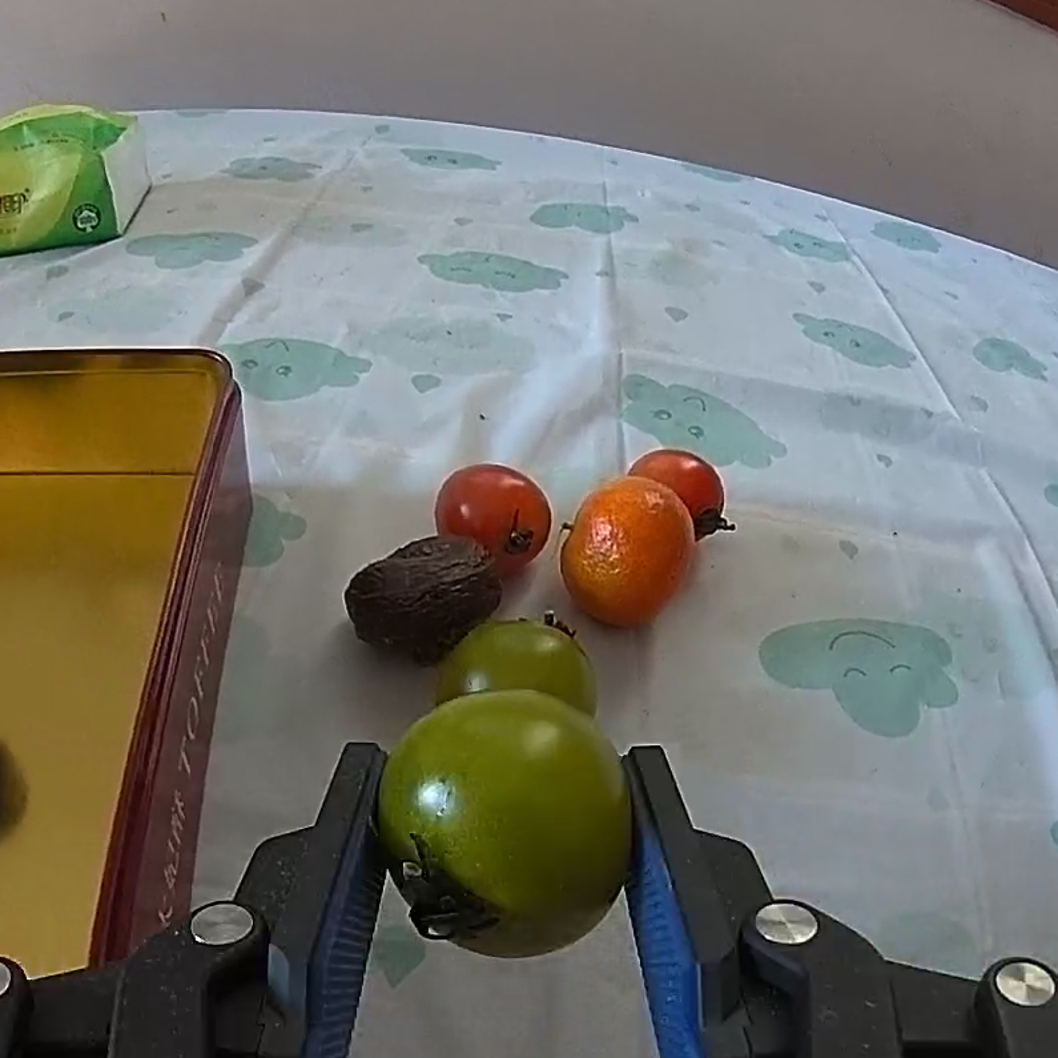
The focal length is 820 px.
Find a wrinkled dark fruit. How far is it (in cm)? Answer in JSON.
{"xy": [418, 600], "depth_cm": 19.5}
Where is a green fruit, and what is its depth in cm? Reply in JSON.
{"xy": [499, 793], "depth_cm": 9.1}
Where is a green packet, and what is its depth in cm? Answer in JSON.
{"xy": [41, 175], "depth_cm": 35.0}
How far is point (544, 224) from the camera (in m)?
0.44
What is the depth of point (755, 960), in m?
0.07
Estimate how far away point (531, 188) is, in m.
0.48
